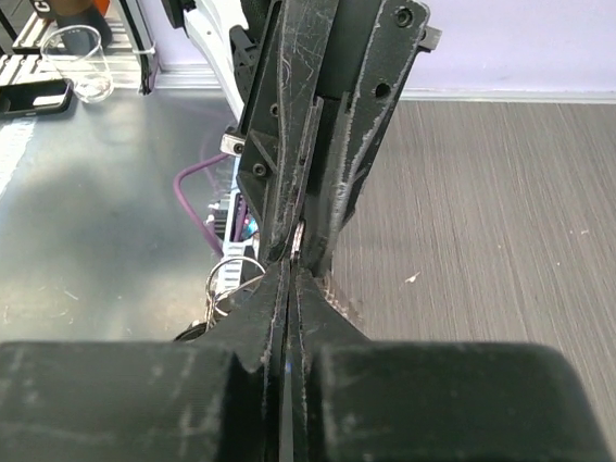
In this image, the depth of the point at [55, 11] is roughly seventy centimetres.
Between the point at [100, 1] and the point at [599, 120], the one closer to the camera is the point at [599, 120].
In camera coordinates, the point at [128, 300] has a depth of fifty-one centimetres.
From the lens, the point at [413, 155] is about sixty-three centimetres away.
